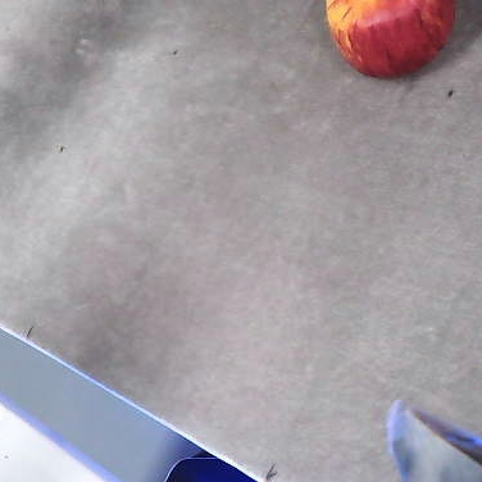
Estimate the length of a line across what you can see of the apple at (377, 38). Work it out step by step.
Actual size: about 6.2 cm
Endpoints: (335, 38), (446, 38)
Size in the image = 446 - 335 = 111 px
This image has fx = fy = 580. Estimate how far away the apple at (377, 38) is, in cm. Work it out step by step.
Distance from the camera = focal length * actual size / size in the image = 580 * 6.2 / 111 = 32.4 cm
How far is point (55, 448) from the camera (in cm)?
40.0
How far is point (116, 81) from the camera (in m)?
0.480
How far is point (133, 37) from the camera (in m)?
0.486
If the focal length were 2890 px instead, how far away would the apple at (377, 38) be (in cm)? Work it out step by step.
Distance from the camera = focal length * actual size / size in the image = 2890 * 6.2 / 111 = 161.4 cm
